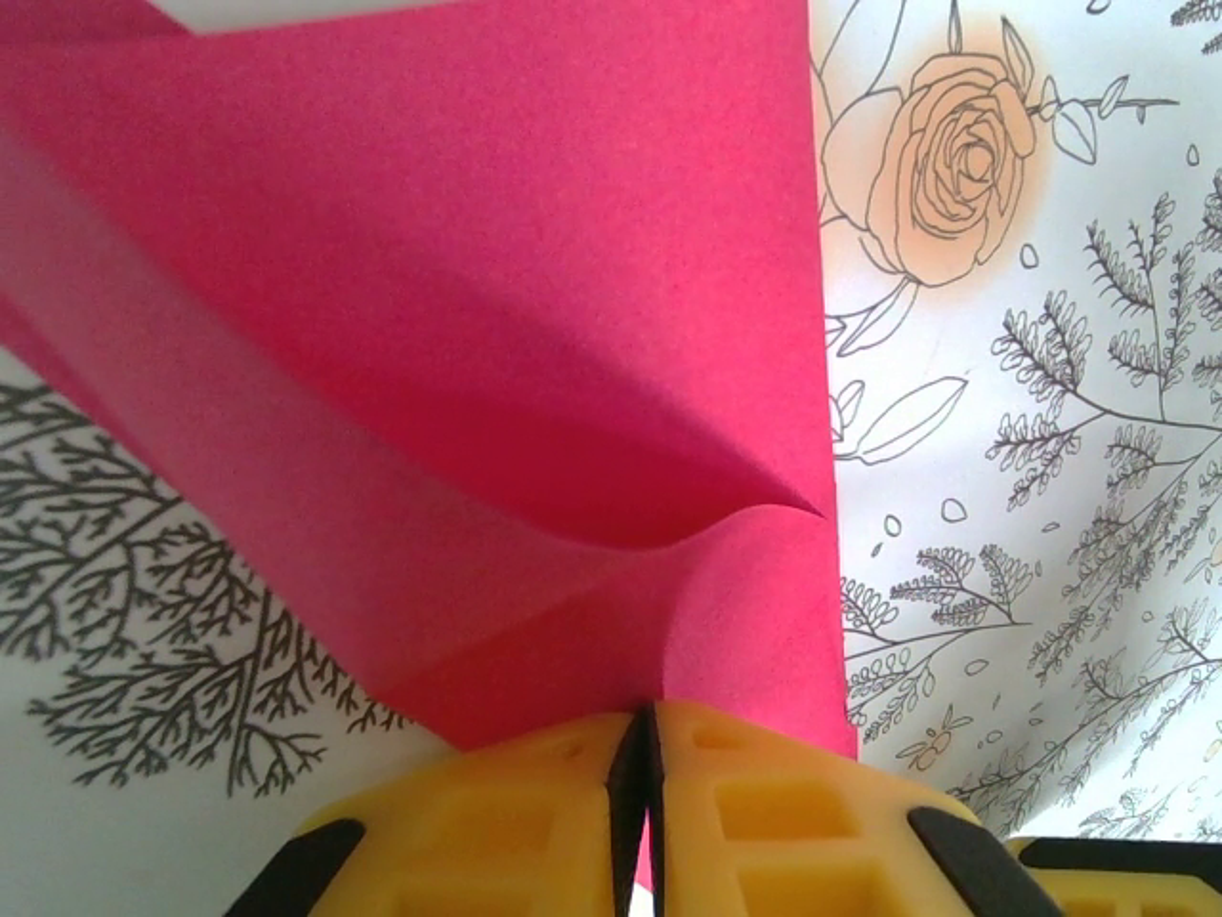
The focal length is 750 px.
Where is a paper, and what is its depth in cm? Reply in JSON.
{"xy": [405, 285], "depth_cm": 6.0}
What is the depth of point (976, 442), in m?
0.11
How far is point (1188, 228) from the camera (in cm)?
11.7
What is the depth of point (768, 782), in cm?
6.9
